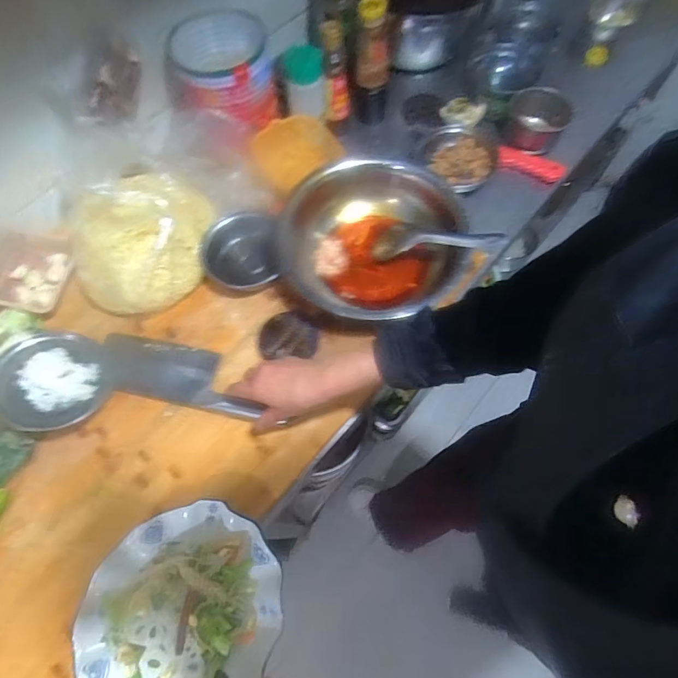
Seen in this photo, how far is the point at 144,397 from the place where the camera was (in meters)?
0.614

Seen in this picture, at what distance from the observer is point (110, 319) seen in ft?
2.223

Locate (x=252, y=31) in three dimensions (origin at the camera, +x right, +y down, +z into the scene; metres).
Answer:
(-0.149, -0.531, 0.751)

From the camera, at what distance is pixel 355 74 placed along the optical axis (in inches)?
30.65

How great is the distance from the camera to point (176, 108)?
689 mm

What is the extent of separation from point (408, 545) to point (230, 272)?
0.867 metres

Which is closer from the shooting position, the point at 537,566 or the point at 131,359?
the point at 537,566

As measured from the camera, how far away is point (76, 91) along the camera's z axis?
60.6 centimetres

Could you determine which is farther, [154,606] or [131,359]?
[131,359]

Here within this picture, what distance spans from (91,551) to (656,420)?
0.605m

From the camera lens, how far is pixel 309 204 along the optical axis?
2.289ft

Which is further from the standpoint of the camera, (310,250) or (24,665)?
(310,250)

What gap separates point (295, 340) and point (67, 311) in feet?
1.227

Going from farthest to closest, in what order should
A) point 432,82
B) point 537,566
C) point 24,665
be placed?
point 432,82, point 24,665, point 537,566

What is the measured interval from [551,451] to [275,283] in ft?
1.570

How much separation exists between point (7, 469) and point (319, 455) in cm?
40.4

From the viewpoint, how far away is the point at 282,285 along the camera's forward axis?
67.2 centimetres

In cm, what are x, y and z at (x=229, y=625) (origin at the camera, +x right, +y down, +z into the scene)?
(-11.5, 29.9, 45.4)

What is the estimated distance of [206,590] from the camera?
45.9 centimetres

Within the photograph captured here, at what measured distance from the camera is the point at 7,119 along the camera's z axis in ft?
1.933

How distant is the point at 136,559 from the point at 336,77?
79.9 cm

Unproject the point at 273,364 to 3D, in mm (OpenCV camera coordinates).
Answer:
(-79, 31, 523)

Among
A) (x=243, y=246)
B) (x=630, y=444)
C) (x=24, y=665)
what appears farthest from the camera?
(x=243, y=246)
